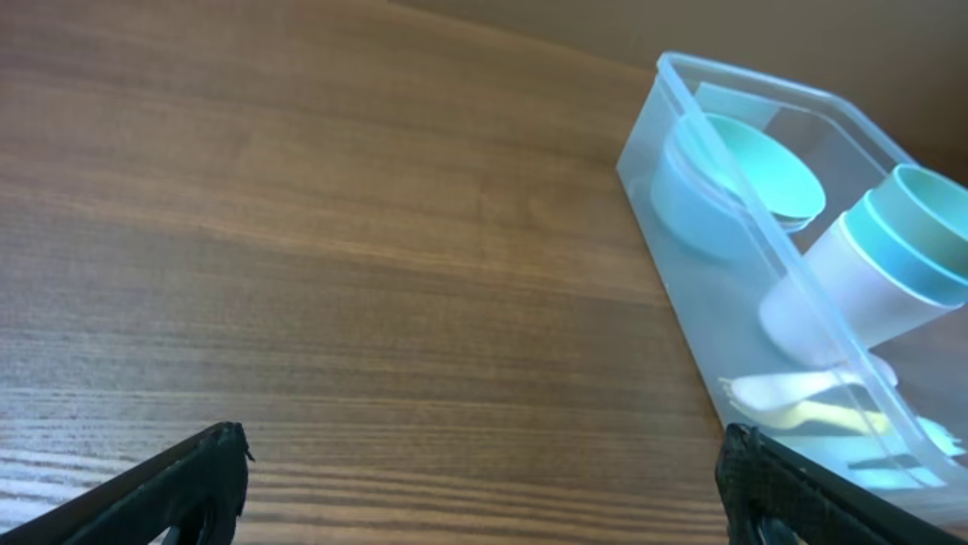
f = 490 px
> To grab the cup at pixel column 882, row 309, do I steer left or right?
right
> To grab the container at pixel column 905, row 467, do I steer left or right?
right
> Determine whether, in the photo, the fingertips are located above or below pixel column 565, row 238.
below
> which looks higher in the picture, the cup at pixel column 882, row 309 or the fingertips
the cup at pixel column 882, row 309
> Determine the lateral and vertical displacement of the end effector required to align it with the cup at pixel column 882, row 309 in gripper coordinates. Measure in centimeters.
right: 22.5 centimeters / down: 6.7 centimeters
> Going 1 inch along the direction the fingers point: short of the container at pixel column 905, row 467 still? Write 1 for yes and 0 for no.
1
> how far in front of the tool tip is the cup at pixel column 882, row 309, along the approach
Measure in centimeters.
16.8 centimeters
